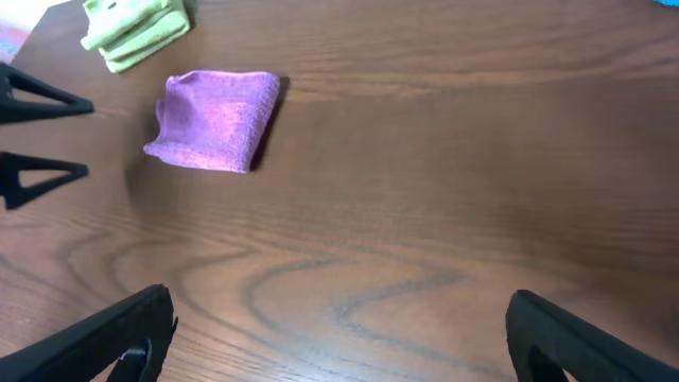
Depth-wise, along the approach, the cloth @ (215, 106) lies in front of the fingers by 13.3in.
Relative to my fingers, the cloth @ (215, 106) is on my left.
